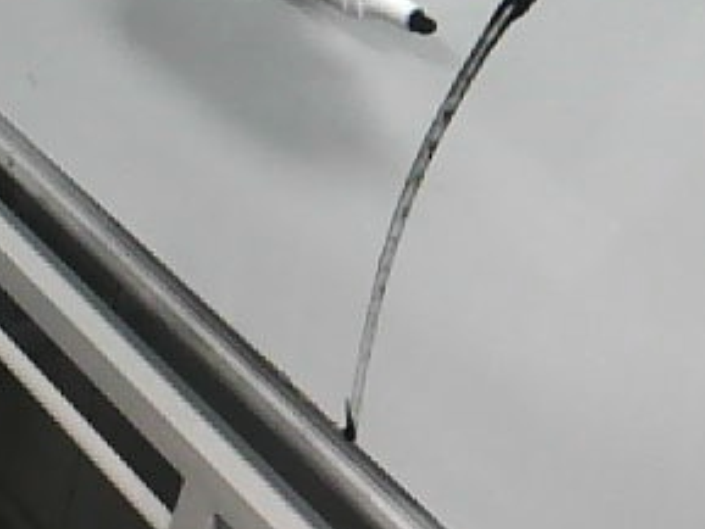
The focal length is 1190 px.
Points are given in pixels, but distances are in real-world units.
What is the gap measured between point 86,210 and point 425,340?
170 mm

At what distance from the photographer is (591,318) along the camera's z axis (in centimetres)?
31.9

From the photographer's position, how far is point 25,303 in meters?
0.51

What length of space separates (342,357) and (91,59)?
0.15 m

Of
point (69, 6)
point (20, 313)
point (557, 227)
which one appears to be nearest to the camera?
point (557, 227)

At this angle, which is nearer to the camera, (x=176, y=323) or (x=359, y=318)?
(x=359, y=318)

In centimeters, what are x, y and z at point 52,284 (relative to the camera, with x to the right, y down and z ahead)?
(-12.7, 0.8, 50.0)

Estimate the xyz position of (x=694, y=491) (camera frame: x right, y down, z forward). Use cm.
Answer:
(8.7, 5.8, 30.9)

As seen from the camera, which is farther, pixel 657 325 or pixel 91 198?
pixel 91 198

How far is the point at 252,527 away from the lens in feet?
1.43

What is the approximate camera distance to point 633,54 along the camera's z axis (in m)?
0.29

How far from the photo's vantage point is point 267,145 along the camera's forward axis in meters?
0.39

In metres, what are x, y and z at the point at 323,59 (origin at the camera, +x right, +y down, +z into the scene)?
(-0.009, -0.061, 0.363)

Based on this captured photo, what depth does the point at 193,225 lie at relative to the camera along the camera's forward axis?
16.70 inches

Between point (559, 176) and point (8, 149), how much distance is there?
0.26 meters

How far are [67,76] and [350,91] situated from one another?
14.6cm

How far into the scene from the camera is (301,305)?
39.6 cm

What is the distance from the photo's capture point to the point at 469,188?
336 millimetres

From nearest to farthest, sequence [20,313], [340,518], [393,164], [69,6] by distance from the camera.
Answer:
[393,164] < [340,518] < [69,6] < [20,313]

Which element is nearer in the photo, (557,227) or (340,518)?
(557,227)

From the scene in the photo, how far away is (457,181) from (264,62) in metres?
0.08

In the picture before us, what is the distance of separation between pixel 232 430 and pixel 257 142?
0.401ft

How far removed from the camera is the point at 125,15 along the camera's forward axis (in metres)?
0.42
